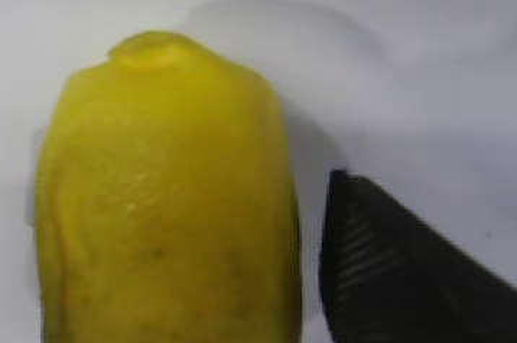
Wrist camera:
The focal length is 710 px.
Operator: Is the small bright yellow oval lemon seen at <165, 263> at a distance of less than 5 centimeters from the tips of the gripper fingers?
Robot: yes
